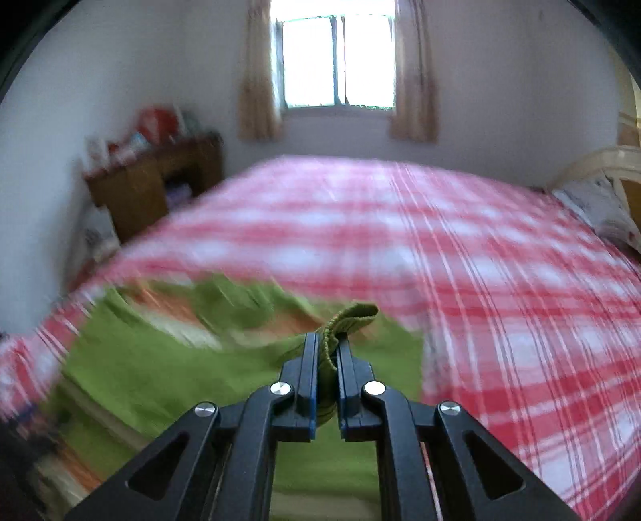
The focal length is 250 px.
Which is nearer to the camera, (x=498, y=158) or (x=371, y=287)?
(x=371, y=287)

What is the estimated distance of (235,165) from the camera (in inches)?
79.91

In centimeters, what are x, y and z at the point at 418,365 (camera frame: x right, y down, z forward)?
(8.9, 8.4, 20.6)

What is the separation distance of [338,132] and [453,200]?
148.0 cm

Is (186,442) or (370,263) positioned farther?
(370,263)

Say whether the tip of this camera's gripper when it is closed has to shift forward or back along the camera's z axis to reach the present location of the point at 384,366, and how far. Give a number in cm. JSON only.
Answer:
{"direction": "forward", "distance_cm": 7.3}

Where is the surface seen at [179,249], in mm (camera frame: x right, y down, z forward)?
(-265, -48, 398)

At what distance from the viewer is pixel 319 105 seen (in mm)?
1680

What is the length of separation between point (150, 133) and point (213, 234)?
187.2 cm

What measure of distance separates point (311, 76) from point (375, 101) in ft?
1.906

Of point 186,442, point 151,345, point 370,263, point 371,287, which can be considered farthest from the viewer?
point 370,263

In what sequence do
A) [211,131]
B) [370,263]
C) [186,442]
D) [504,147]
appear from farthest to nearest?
[211,131]
[504,147]
[370,263]
[186,442]

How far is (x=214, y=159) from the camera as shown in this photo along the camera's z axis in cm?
188.8

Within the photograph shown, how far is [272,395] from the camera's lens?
0.073m

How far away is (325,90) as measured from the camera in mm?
1624

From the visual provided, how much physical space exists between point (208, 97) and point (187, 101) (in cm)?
26.8

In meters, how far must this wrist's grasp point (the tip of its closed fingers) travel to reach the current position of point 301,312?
0.143

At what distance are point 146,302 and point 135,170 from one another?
1.406m

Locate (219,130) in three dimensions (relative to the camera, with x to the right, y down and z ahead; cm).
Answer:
(-95.3, -134.5, 184.3)

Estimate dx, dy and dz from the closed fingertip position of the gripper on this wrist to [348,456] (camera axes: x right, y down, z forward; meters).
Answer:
(0.017, 0.088, 0.007)

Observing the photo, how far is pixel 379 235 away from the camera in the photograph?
1.409ft

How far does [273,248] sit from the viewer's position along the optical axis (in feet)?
1.322

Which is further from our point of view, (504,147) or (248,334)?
(504,147)

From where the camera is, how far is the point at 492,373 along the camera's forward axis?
19.5 cm

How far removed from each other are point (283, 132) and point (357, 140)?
0.625 metres

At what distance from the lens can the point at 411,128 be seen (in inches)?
60.01

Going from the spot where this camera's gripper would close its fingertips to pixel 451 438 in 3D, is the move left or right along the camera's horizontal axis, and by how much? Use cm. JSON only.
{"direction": "right", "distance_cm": 3.5}
